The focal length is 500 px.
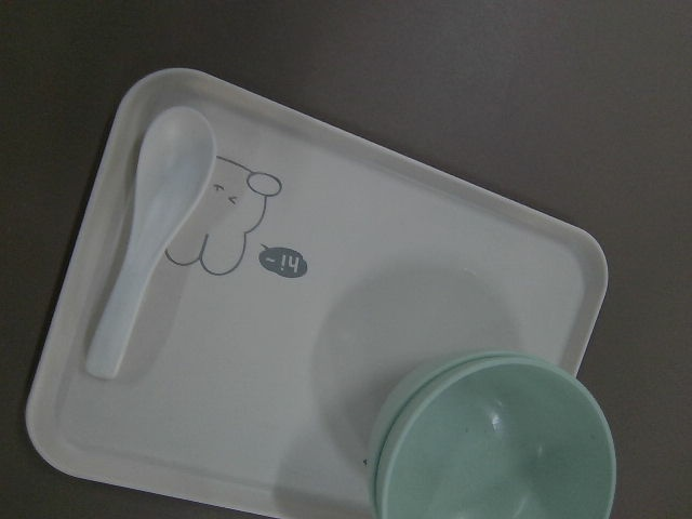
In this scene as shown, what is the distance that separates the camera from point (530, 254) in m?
0.325

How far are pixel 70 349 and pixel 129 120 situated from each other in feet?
0.408

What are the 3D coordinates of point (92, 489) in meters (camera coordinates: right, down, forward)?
(-0.141, 0.126, 0.279)

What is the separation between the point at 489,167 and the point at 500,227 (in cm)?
3.9

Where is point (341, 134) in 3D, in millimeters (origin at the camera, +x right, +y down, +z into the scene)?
(-3, -73, 285)

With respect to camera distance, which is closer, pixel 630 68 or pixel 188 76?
pixel 188 76

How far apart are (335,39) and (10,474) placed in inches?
11.70

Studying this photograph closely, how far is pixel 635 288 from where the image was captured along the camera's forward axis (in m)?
0.349

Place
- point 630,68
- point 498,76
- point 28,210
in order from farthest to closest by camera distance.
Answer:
point 630,68
point 498,76
point 28,210

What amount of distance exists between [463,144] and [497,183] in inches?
1.33

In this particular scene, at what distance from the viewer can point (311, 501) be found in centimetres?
30.9

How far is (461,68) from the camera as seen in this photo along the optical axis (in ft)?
0.994

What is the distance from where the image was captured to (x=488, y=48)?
12.02 inches

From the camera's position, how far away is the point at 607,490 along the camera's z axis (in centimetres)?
26.8

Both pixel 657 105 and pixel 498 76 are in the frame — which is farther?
pixel 657 105

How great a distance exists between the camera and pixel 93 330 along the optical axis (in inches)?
10.41

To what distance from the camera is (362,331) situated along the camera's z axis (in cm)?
30.5

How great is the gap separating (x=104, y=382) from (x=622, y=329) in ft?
1.095

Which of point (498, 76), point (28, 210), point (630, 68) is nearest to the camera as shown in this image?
point (28, 210)

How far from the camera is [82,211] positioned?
0.264 m

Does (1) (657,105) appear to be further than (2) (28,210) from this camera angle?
Yes

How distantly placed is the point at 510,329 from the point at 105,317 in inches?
9.49

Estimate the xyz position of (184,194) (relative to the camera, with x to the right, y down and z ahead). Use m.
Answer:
(-0.084, -0.036, 0.262)
